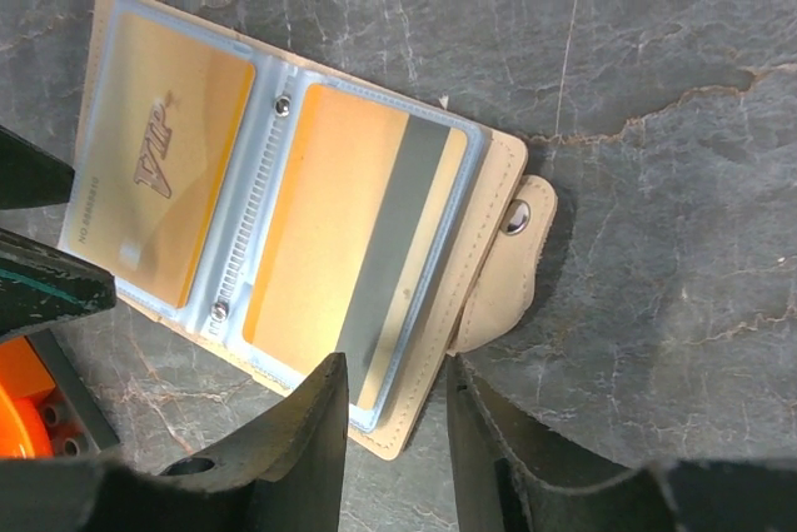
**from the fingertips, is the orange-gold credit card seen at (160, 138) under 5.2 cm away
[A] No
[B] Yes**
A

**Is the card holder seen at (293, 237) to the gripper's left or to its right?
[A] left
[B] right**
A

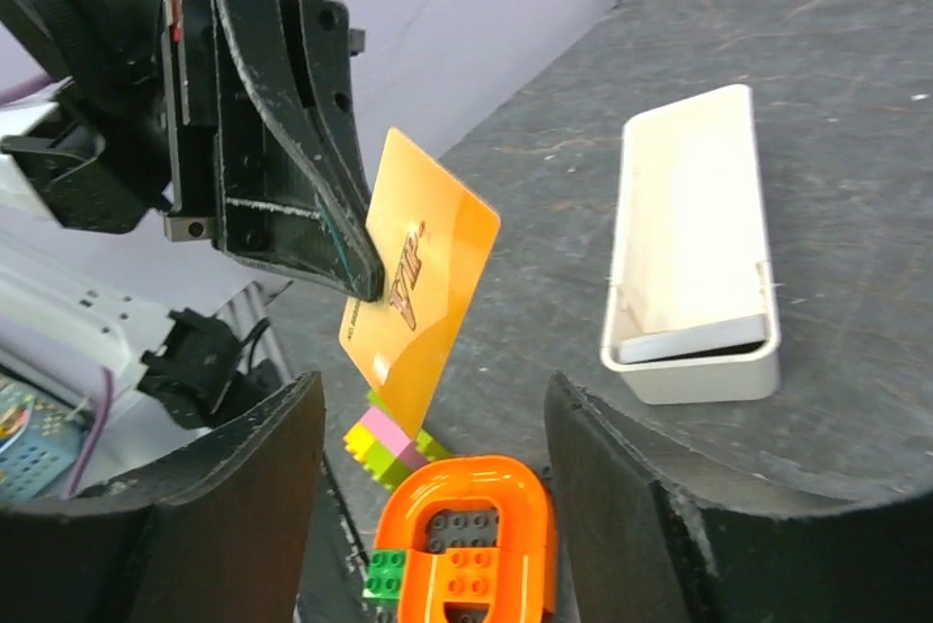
**from the fingertips, is the orange-gold card seen at (433, 226) under 7 cm away
[A] Yes
[B] No**
A

